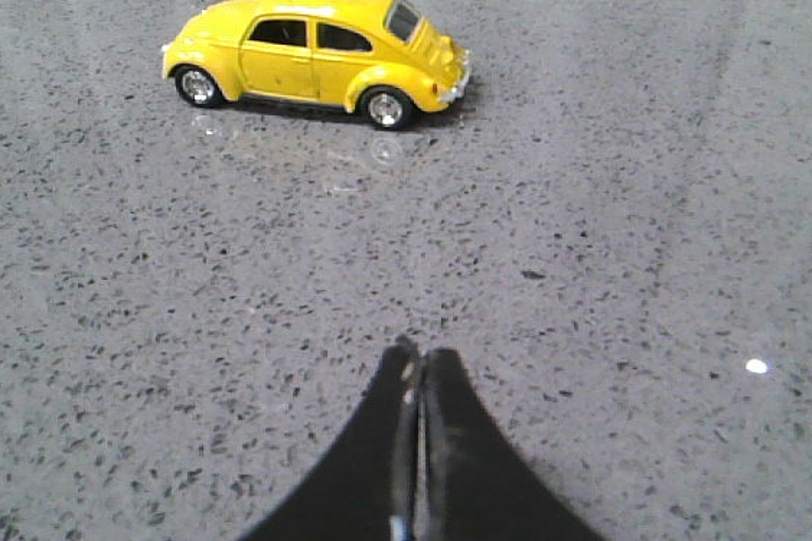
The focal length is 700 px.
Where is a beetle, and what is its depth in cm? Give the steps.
Location: (318, 48)
Edge pixels: (180, 29), (471, 63)
Size in pixels = sqrt((471 - 180)**2 + (63 - 29)**2) = 293 px
Real size ~ 10.5 cm
Distance = focal length * real size / size in pixels = 700 * 10.5 / 293 = 25.1 cm
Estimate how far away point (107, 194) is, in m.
0.218
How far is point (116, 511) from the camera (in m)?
0.138
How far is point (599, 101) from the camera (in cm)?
26.2
